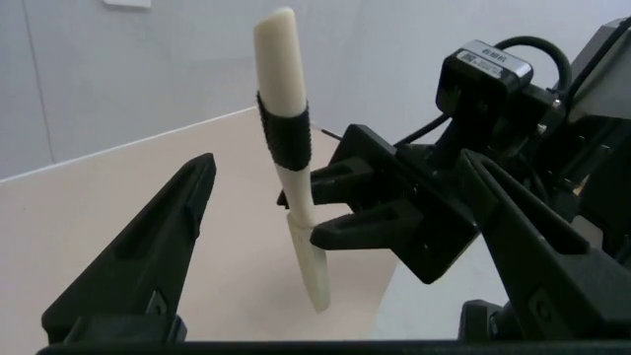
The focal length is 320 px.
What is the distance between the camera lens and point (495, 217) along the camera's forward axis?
106 millimetres

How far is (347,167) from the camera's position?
0.219 meters

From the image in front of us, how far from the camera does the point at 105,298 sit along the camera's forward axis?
0.233 ft

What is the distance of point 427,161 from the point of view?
204 millimetres

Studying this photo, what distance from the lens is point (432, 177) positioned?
19.3cm

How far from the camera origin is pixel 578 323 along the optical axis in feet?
0.229

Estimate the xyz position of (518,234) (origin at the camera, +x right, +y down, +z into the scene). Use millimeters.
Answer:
(60, 15, 94)

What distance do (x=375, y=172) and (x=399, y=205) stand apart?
1.41 inches

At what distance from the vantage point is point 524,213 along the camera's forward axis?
10.0 centimetres

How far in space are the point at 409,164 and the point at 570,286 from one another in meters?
0.135

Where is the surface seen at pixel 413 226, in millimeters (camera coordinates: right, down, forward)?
(57, 25, 183)

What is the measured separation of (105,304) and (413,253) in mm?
170

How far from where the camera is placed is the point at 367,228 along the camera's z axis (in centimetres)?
17.5

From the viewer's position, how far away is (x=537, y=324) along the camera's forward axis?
83mm

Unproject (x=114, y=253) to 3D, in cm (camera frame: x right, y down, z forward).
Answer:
(-5.0, 1.8, 8.1)

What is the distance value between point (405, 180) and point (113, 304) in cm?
16.8
